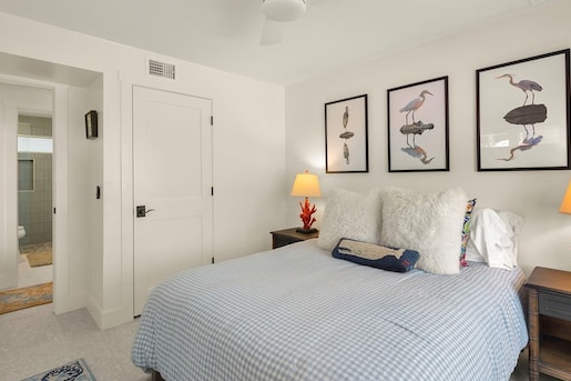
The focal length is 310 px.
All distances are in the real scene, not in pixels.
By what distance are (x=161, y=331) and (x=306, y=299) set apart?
0.79 meters

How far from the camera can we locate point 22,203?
5.59 meters

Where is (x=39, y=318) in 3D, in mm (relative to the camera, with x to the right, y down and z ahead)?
(-2216, 1148, 2926)

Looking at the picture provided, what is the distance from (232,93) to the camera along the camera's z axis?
139 inches

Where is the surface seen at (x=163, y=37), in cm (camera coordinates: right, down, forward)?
(-101, -127, 262)

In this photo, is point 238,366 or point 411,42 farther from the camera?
point 411,42

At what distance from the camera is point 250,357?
1.16 metres

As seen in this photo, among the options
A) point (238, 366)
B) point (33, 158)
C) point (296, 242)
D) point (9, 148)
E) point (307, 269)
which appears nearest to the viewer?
point (238, 366)

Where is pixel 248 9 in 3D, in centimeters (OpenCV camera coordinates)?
(-25, -126, 218)

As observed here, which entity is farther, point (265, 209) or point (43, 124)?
point (43, 124)

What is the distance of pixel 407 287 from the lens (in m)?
1.69

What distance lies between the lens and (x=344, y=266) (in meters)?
2.10

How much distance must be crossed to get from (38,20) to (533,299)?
378 cm

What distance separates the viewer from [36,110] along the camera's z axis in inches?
151

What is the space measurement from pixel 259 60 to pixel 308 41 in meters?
0.63

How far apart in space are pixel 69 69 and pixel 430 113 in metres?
3.02

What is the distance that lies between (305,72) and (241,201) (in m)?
1.63

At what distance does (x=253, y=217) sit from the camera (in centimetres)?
377

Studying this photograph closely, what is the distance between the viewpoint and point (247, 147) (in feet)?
12.1

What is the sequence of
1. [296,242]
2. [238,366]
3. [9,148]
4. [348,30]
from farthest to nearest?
[9,148] > [296,242] > [348,30] > [238,366]

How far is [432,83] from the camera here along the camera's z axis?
8.64ft

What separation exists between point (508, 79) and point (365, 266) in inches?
67.7
